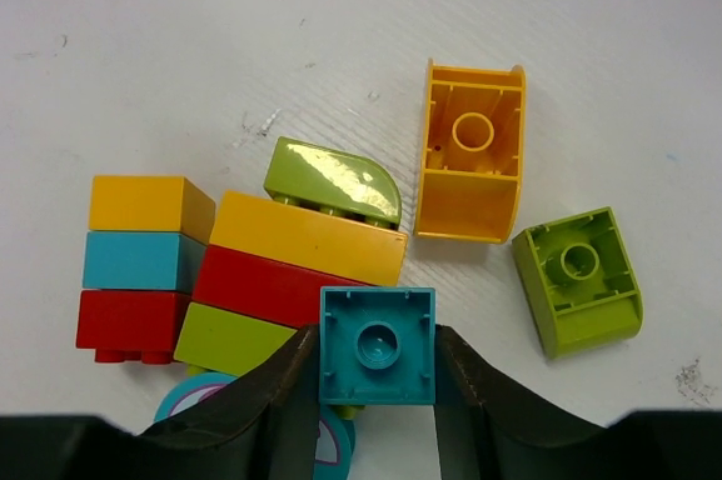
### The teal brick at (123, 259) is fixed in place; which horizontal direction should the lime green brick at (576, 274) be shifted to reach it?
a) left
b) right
a

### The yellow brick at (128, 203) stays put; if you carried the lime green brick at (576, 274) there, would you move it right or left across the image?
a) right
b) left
b

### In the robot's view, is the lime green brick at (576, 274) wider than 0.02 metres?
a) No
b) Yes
b

